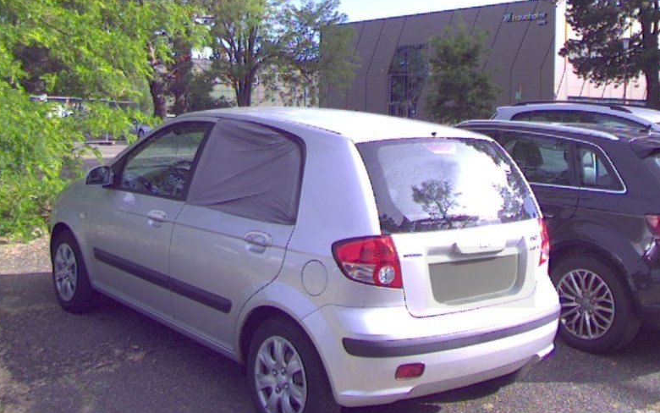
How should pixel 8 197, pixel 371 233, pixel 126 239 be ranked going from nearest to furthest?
pixel 371 233, pixel 126 239, pixel 8 197

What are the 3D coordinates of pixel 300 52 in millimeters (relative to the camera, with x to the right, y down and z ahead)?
(-1698, -8450, 46827)

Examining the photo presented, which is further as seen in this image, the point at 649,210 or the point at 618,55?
the point at 618,55

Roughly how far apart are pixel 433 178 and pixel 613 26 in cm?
4841

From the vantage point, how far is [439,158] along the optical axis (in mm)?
4916

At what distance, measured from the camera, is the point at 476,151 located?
4.54 m

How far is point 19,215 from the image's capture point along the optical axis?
339 inches

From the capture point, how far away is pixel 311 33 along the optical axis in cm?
4755

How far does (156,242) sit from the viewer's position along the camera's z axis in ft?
15.2

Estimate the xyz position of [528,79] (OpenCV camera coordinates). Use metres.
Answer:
(14.60, -9.06, 62.61)

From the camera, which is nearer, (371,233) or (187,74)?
(371,233)

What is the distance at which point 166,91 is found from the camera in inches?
1898

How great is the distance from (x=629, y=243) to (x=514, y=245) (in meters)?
1.53

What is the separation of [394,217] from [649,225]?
7.09 feet

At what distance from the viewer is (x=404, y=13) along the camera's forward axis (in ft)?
237

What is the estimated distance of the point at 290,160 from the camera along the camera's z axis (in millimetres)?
4018

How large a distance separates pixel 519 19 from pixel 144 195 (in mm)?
61354

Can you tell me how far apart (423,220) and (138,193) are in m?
1.87

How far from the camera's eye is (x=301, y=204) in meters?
3.86

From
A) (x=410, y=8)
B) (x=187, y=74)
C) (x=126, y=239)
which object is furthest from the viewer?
(x=410, y=8)

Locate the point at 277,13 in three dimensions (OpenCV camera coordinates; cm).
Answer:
(-300, -1038, 4592)

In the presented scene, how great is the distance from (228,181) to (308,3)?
138 feet

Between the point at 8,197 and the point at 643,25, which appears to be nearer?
the point at 8,197
